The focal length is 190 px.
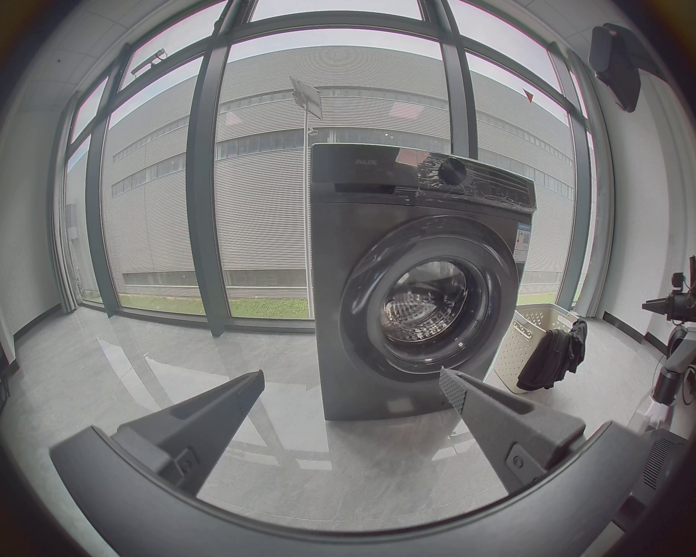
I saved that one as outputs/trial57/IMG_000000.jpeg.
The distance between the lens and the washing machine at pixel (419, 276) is 0.458 metres.
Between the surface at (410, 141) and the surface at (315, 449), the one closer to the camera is the surface at (315, 449).
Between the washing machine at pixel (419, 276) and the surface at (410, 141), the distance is 0.849 metres.
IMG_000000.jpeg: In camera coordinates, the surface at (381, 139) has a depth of 0.847 metres.
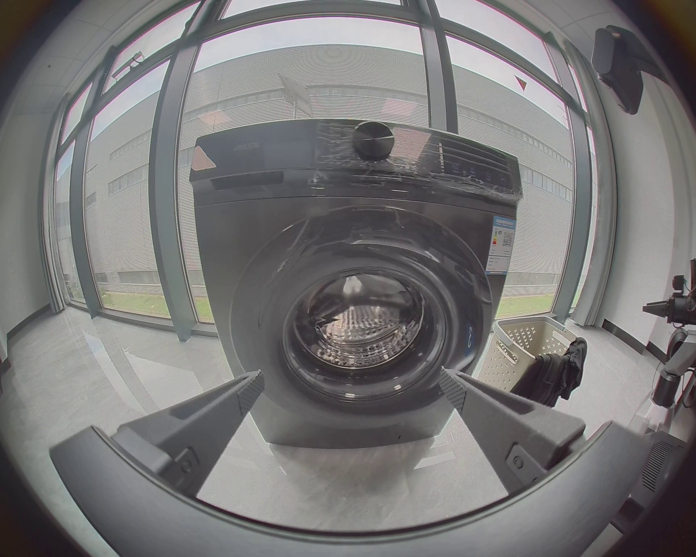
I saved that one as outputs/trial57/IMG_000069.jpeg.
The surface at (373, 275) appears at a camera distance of 0.322 metres.
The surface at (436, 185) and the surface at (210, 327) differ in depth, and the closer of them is the surface at (436, 185).
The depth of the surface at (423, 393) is 0.346 metres.
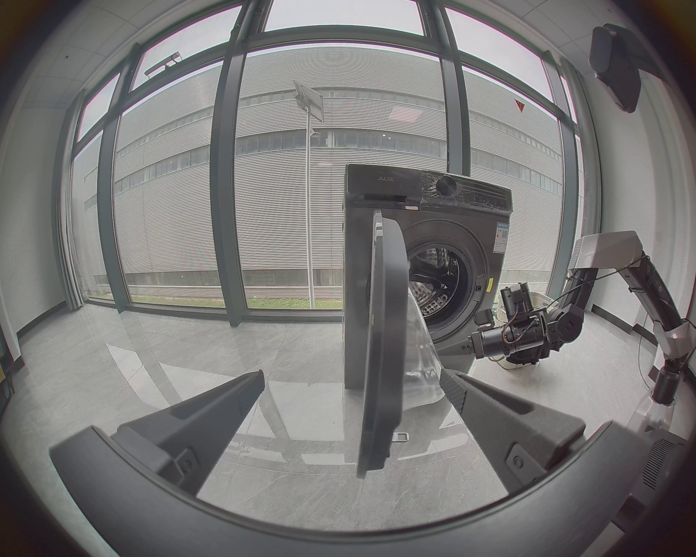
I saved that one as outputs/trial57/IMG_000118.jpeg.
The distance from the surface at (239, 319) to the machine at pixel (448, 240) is 1.304 metres.
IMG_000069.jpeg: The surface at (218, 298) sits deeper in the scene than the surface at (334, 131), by 0.072 metres.
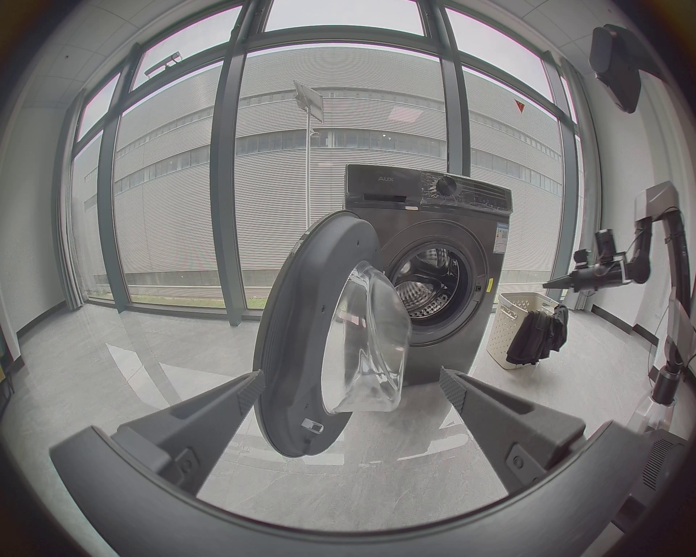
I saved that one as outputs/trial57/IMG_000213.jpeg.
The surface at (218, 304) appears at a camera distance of 1.270 metres.
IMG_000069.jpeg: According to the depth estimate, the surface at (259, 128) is 0.216 metres from the camera.
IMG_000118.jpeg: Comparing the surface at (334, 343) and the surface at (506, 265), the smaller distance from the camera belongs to the surface at (334, 343).
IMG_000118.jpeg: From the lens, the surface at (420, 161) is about 1.020 metres away.
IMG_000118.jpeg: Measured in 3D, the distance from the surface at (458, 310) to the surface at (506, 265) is 1.157 metres.
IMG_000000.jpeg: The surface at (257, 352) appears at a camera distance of 0.926 metres.
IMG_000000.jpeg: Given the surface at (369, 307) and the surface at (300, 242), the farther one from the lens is the surface at (300, 242).
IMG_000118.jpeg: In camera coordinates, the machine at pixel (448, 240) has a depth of 0.530 metres.
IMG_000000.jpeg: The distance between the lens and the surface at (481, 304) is 0.429 metres.
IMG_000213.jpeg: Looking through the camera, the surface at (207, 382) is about 0.678 metres away.
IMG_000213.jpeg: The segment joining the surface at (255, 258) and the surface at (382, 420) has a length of 1.144 metres.
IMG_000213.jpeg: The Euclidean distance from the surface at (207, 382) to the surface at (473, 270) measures 1.197 metres.
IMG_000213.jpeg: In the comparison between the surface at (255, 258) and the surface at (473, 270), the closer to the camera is the surface at (473, 270).
